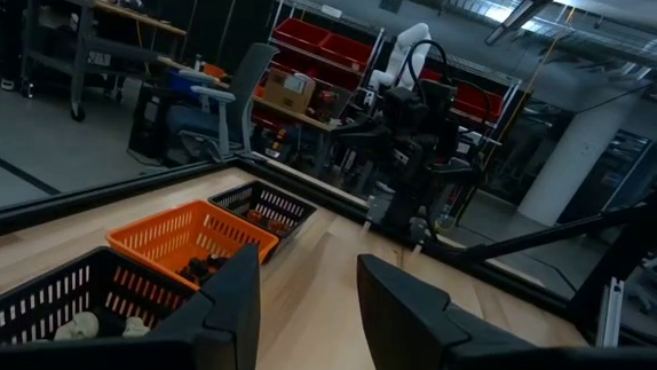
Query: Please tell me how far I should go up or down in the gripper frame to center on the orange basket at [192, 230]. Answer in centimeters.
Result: 12.3 centimeters down.
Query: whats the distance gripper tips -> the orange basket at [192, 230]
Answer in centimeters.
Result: 36.8 centimeters.
